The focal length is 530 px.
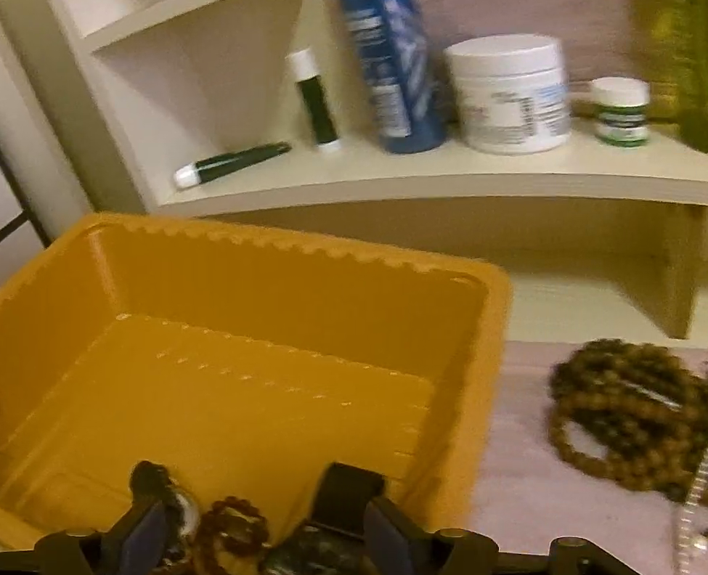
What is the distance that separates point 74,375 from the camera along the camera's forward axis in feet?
1.017

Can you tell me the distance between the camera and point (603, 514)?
0.201 meters

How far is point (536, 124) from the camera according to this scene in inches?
10.64

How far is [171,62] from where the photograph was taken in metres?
0.366

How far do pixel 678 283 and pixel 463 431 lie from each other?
0.173 metres

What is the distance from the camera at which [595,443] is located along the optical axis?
23.2cm

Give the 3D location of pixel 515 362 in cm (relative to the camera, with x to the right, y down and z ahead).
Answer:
(9.0, 3.9, 29.0)

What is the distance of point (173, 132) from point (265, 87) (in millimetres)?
75

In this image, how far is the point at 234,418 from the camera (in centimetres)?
28.0

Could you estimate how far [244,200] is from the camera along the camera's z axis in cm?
33.7

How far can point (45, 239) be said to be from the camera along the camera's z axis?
499 millimetres

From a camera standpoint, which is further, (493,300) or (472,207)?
(472,207)

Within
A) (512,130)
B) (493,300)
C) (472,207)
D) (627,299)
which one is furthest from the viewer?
(472,207)

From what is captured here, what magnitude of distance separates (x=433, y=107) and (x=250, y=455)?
21.7cm

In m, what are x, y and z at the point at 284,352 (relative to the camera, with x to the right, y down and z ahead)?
(-0.041, 0.038, 0.316)

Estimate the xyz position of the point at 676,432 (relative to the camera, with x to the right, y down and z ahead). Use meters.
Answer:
(0.137, 0.053, 0.193)

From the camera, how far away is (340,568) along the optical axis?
0.186m

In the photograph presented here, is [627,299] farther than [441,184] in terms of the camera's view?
Yes

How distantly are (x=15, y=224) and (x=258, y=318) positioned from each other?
32.4 centimetres

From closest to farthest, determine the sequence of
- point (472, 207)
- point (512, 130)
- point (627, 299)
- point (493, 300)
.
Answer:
point (493, 300), point (512, 130), point (627, 299), point (472, 207)

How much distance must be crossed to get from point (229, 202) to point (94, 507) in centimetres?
20.3

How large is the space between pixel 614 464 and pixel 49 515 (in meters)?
0.275

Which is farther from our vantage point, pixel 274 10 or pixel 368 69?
pixel 274 10
